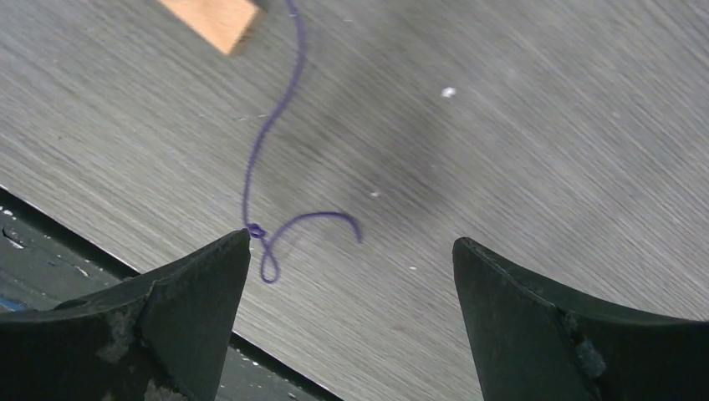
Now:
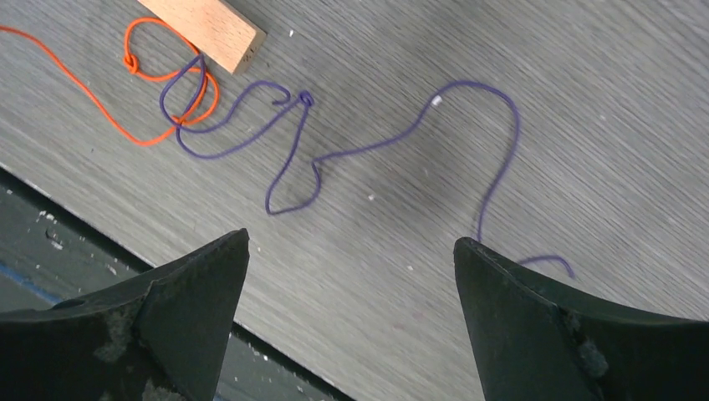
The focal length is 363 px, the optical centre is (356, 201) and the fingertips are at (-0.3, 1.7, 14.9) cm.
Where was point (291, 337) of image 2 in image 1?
[284, 342]
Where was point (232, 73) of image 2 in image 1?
[225, 55]
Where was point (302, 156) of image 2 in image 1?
[301, 149]
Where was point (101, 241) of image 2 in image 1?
[70, 239]
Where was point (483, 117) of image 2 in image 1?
[496, 111]
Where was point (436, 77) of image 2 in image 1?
[449, 67]
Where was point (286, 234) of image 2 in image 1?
[281, 233]
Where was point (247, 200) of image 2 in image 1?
[239, 195]
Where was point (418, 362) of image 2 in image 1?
[417, 365]
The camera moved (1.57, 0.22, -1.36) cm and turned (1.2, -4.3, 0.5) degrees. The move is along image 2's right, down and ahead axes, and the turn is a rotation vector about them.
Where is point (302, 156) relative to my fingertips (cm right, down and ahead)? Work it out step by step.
Match in image 1: (301, 149)
Lens distortion: small
With the camera's turn undone = (301, 149) rotated by (-1.2, 4.3, -0.5) degrees = (328, 158)
Disparity in x = 328 - 302 = 26 px
Pixels from centre = 328 - 356 = -28 px
Depth = (focal length * move right - pixels from centre * move ahead) / disparity = (363 * 1.57 - (-28) * (-1.36)) / 26 = (569.91 - 38.08) / 26 = 531.83 / 26 = 20.5 cm
Right of the camera = (x - centre x) * depth / focal length = (302 - 356) * 20.5 / 363 = -3.0 cm
Down from the camera = (y - centre y) * depth / focal length = (156 - 201) * 20.5 / 363 = -2.5 cm
From the fingertips = (right, down, depth) - fingertips = (-3.0, -2.5, 20.5) - (-0.3, 1.7, 14.9) = (-2.7, -4.2, 5.6) cm
Between the fingers? no
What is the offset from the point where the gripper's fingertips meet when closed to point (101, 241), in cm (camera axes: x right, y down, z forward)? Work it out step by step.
Match in image 1: (70, 239)
Lens distortion: small, but there's too little parallax to triangulate reliably
Depth by eye: about 23.6 cm
Right of the camera: about -16.8 cm
Down from the camera: about 2.6 cm
From the fingertips = (right, down, depth) - fingertips = (-16.8, 2.6, 23.6) - (-0.3, 1.7, 14.9) = (-16.5, 0.9, 8.7) cm
Between the fingers? no
